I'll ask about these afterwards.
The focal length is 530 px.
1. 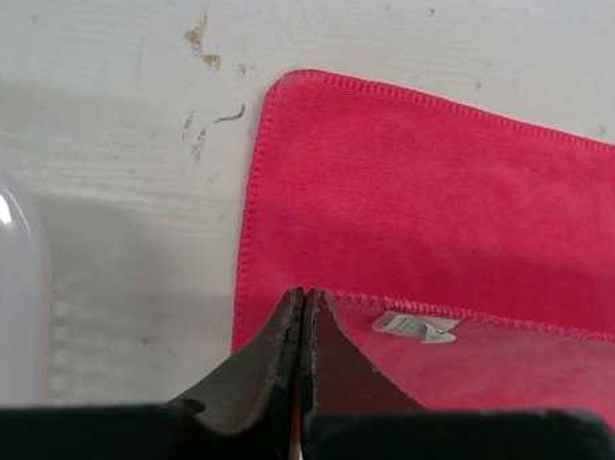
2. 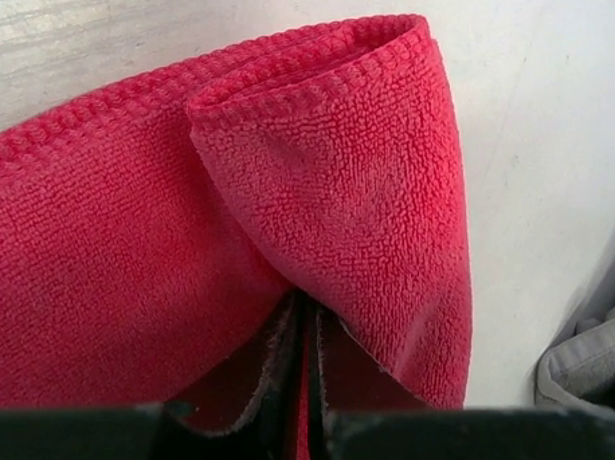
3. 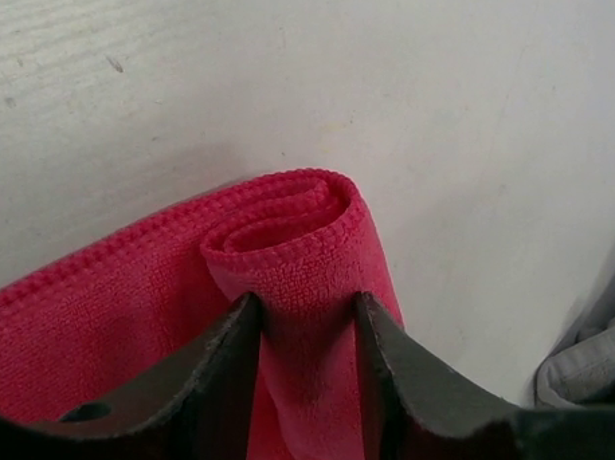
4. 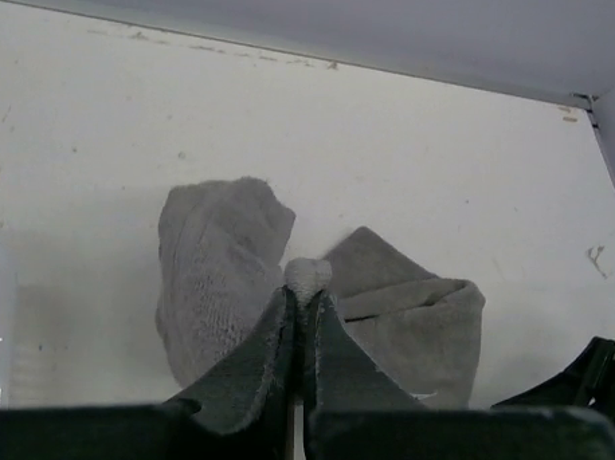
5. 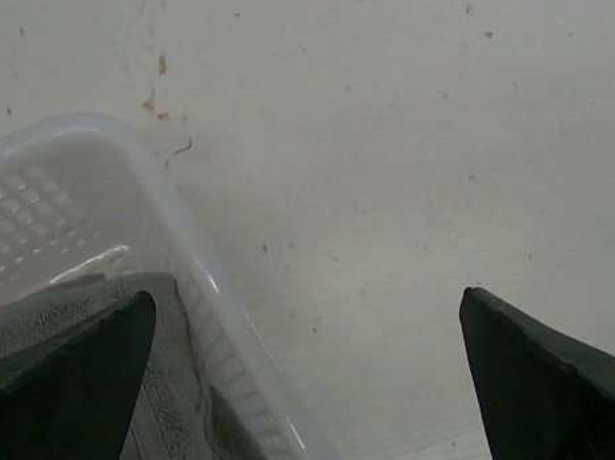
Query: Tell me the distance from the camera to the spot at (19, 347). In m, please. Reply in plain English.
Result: Maybe 0.216 meters.
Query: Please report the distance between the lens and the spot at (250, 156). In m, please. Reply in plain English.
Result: Maybe 0.367 meters.
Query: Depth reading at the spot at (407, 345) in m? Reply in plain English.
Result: Close to 0.345 meters.
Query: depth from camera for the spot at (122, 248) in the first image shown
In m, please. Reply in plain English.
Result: Estimated at 0.237 meters.
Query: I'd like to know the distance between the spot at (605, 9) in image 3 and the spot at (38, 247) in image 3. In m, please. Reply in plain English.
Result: About 0.358 meters.
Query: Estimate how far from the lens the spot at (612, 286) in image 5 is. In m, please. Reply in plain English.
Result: Approximately 0.365 meters.
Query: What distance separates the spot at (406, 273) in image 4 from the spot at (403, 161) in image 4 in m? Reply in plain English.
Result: Estimated: 0.146 meters.
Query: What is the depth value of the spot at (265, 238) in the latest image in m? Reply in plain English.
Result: The spot at (265, 238) in the latest image sits about 0.355 meters away.
